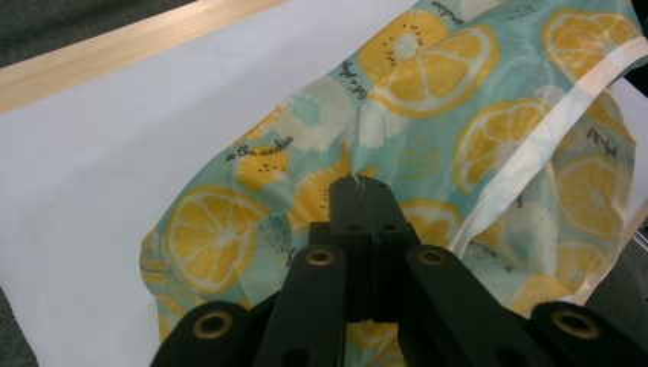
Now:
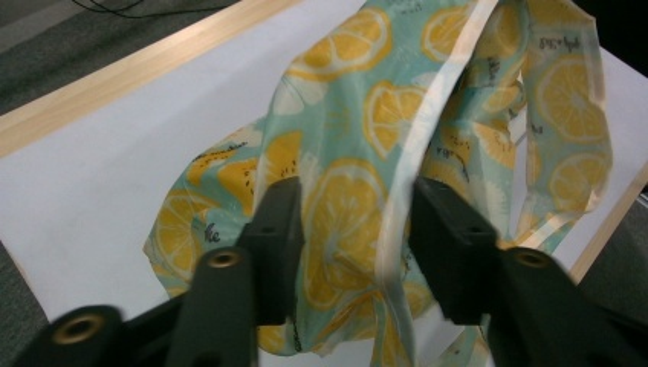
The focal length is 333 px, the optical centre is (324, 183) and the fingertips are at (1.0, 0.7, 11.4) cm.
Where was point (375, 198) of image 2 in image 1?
[447, 230]
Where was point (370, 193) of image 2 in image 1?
[443, 229]
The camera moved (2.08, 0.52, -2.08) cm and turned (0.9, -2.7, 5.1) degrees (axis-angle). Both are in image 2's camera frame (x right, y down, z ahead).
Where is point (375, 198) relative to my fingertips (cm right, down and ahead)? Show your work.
Match in image 1: (447, 230)
Lens distortion: small
With the camera's turn undone = (447, 230) rotated by (-0.9, 2.7, -5.1) degrees = (469, 224)
Parallax in x = 469 - 375 = 94 px
Pixels from centre = 469 - 324 = 145 px
Depth = (focal length * move right - pixels from centre * move ahead) / parallax = (333 * 2.08 - 145 * (-2.08)) / 94 = (692.64 - (-301.6)) / 94 = 994.24 / 94 = 10.6 cm
Right of the camera = (x - centre x) * depth / focal length = (375 - 324) * 10.6 / 333 = 1.6 cm
Down from the camera = (y - centre y) * depth / focal length = (198 - 183) * 10.6 / 333 = 0.5 cm
Offset = (right, down, depth) - fingertips = (1.6, 0.5, 10.6) - (1.0, 0.7, 11.4) = (0.6, -0.2, -0.8) cm
Between the fingers? yes
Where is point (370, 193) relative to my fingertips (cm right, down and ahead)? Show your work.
Match in image 1: (443, 229)
Lens distortion: small
With the camera's turn undone = (443, 229) rotated by (-0.9, 2.7, -5.1) degrees = (465, 224)
Parallax in x = 465 - 370 = 95 px
Pixels from centre = 465 - 324 = 141 px
Depth = (focal length * move right - pixels from centre * move ahead) / parallax = (333 * 2.08 - 141 * (-2.08)) / 95 = (692.64 - (-293.28)) / 95 = 985.92 / 95 = 10.4 cm
Right of the camera = (x - centre x) * depth / focal length = (370 - 324) * 10.4 / 333 = 1.4 cm
Down from the camera = (y - centre y) * depth / focal length = (193 - 183) * 10.4 / 333 = 0.3 cm
Offset = (right, down, depth) - fingertips = (1.4, 0.3, 10.4) - (1.0, 0.7, 11.4) = (0.4, -0.4, -1.0) cm
Between the fingers? yes
